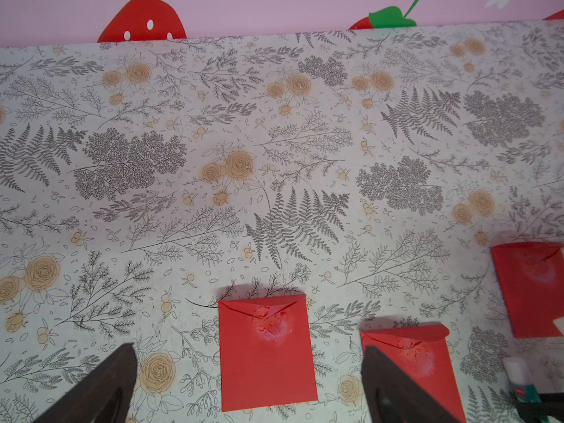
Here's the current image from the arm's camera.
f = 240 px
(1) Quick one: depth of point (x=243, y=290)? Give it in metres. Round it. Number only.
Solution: 0.29
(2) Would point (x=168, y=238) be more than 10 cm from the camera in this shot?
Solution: yes
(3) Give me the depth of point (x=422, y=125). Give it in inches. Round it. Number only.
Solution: 16
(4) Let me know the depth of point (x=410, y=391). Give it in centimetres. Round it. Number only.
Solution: 7
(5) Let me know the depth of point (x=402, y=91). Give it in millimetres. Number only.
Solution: 420
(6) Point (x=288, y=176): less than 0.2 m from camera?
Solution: no
